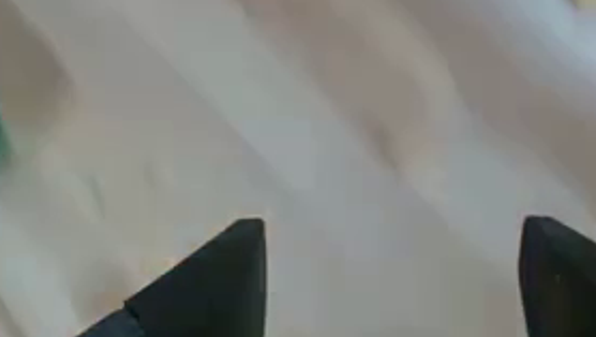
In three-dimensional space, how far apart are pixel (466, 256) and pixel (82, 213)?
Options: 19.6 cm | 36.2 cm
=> 19.6 cm
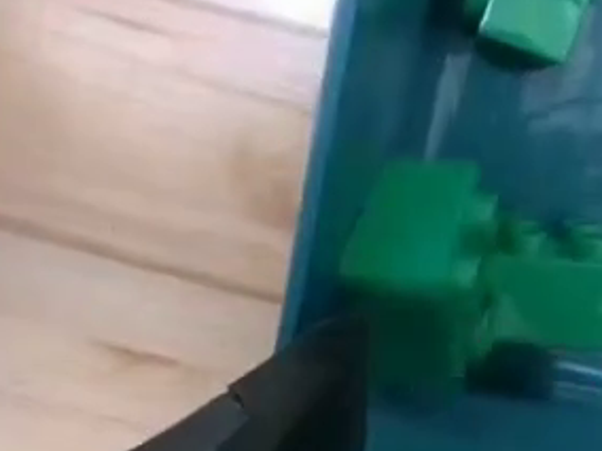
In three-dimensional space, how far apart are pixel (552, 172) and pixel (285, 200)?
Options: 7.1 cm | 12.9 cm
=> 7.1 cm
